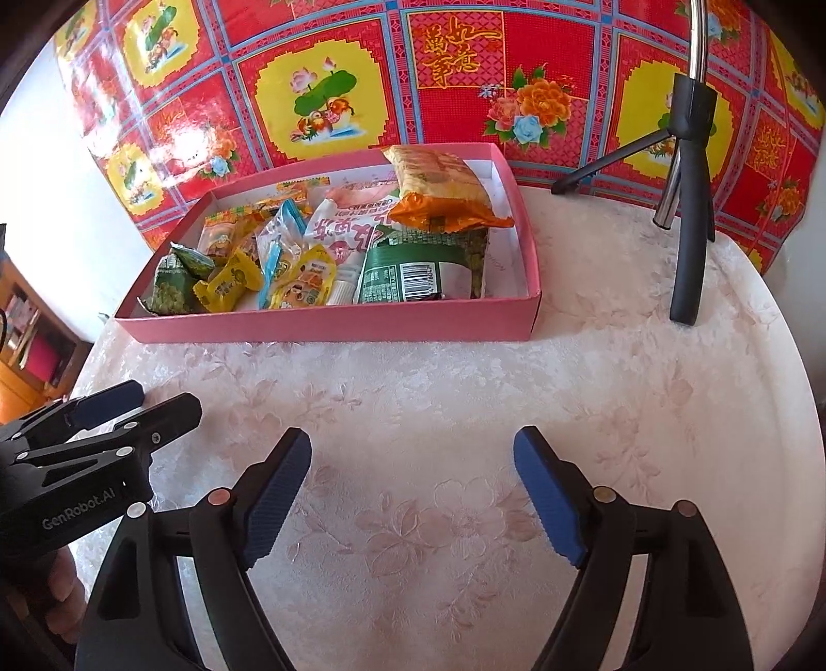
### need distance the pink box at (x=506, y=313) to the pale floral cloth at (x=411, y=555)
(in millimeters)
102

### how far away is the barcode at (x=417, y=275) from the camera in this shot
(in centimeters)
12.9

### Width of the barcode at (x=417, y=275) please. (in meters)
0.014

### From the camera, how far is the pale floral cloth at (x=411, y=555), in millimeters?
99

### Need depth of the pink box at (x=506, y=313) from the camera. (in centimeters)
12.5

